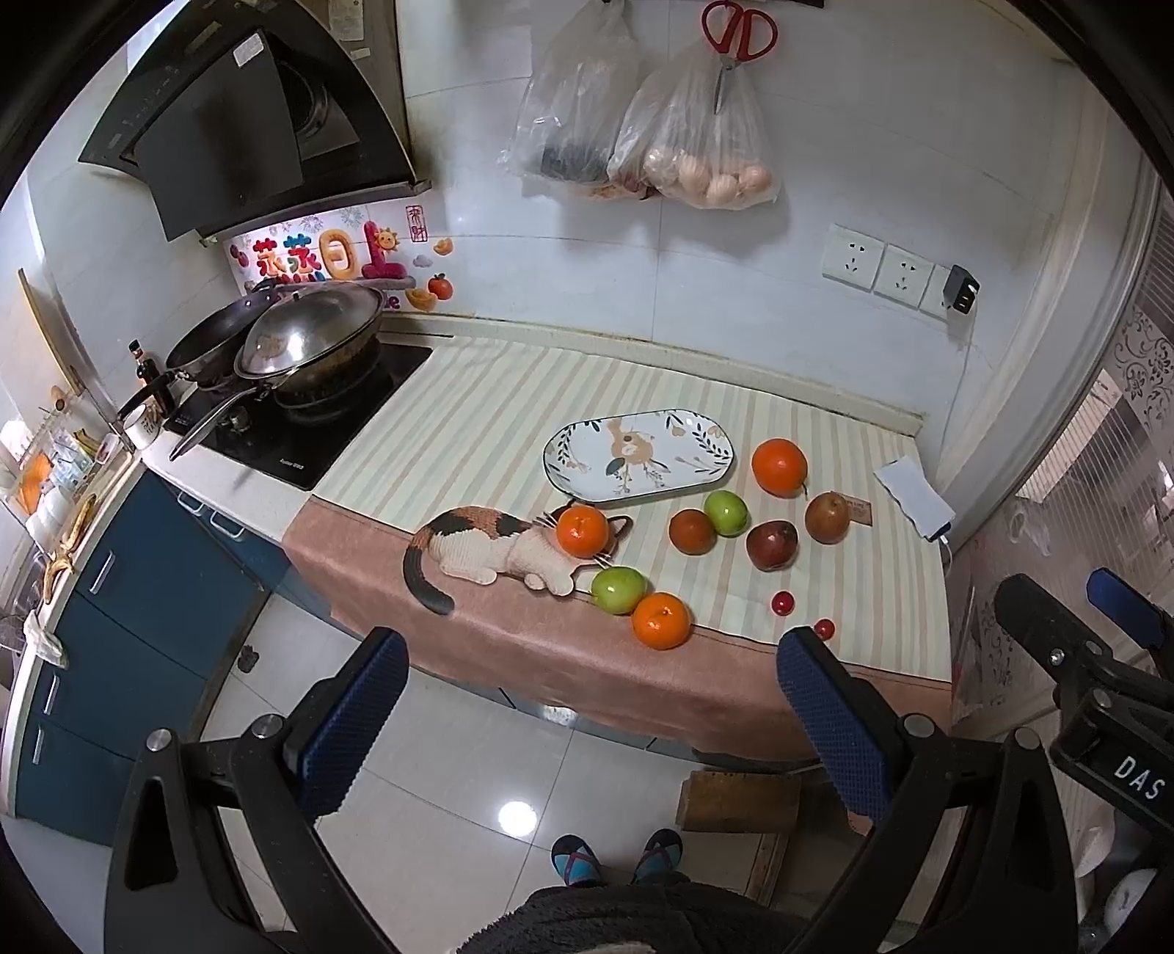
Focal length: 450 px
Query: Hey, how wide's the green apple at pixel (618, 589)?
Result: 6 centimeters
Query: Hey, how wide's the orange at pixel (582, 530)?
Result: 6 centimeters
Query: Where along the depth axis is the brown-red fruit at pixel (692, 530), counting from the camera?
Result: 54 centimeters
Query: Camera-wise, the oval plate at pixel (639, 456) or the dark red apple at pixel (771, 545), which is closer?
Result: the dark red apple
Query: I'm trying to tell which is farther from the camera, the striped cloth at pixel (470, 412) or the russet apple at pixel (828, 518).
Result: the striped cloth
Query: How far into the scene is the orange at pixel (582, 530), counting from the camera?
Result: 54 centimeters
